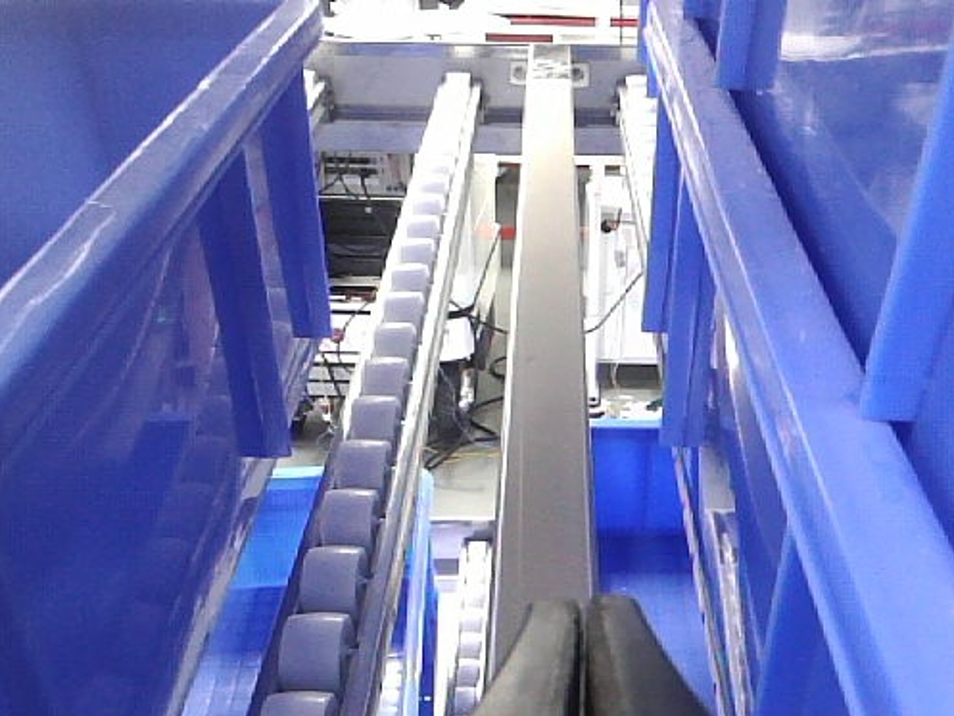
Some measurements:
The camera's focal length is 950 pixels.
Should the hand be moved left or right to match up with the blue bin at (x=129, y=519)? left
Along the approach direction, how far is the blue bin at (x=129, y=519) past the fingertips, in inches? Digits only. 5.6
